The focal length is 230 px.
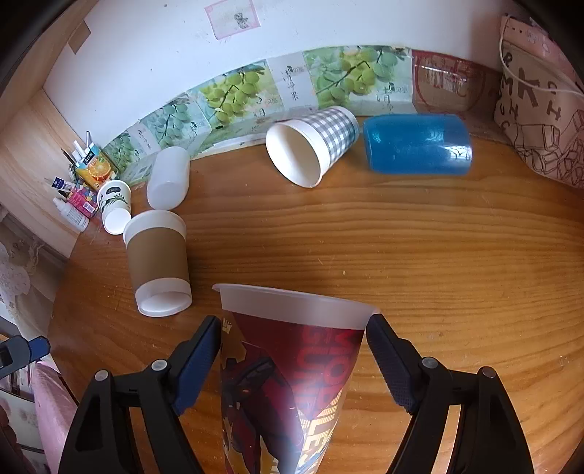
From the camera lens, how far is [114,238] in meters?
0.31

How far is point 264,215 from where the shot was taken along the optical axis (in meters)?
0.22

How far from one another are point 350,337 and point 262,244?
13.7cm

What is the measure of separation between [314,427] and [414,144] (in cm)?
22.2

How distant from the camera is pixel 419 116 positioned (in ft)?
0.53

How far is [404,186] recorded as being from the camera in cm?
19.7

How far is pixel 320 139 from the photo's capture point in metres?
0.18

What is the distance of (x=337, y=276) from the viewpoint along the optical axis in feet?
0.57

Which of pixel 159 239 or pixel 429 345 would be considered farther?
pixel 159 239

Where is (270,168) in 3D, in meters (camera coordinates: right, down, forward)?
(-0.030, -0.108, 0.259)

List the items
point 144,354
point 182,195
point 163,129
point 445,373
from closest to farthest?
1. point 445,373
2. point 144,354
3. point 182,195
4. point 163,129

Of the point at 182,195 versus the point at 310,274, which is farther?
the point at 182,195

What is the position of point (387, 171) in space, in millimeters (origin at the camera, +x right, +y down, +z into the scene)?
(90, -84, 196)

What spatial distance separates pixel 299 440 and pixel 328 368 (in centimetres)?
3.9

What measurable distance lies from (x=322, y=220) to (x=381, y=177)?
81 millimetres

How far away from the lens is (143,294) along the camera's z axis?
151 mm

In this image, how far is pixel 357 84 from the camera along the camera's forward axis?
0.857ft

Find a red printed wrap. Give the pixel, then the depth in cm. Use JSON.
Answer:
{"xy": [292, 364], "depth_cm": 7.8}
